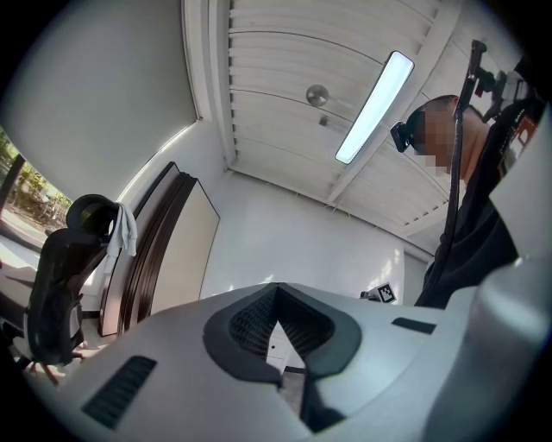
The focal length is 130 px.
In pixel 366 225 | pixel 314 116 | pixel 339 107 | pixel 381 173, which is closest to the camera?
pixel 339 107

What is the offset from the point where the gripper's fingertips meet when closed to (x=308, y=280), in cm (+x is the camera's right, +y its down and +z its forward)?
(46.8, 81.6, 170.1)

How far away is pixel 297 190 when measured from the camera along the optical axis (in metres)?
2.28

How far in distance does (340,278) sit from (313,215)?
116.2 centimetres

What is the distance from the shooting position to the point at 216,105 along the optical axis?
1.29 m

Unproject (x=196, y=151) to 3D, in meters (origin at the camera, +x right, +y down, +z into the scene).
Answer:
(-1.050, -0.922, 1.438)

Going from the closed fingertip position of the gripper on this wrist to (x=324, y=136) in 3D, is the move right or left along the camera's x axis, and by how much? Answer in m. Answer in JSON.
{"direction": "right", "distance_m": 0.630}

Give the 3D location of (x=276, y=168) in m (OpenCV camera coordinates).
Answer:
(0.004, -0.958, 2.266)

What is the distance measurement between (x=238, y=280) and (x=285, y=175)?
6.290ft

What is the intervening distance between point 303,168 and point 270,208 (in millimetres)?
874

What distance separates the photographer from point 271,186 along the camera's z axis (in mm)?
2446

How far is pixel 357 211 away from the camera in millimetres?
2258

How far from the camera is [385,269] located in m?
2.02

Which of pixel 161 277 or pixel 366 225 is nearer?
pixel 161 277

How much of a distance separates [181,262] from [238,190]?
1564 mm

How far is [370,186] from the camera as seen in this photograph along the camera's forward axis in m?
1.84

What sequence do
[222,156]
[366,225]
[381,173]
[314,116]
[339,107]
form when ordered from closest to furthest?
[339,107]
[314,116]
[381,173]
[222,156]
[366,225]

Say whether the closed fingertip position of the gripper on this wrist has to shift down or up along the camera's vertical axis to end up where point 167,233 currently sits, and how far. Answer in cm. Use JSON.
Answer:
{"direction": "down", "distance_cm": 4.8}

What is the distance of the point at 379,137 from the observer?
105.0 centimetres

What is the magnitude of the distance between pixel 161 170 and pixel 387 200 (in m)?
3.30

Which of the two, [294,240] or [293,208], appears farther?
[293,208]

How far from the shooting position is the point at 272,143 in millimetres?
1849

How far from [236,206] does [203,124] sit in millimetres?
1331

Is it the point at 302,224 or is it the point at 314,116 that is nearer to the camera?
the point at 314,116

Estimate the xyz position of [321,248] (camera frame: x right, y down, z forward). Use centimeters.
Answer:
(73.7, 43.6, 204.9)

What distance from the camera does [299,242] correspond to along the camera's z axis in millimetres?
2049

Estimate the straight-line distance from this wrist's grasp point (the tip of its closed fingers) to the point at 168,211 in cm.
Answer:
134.5
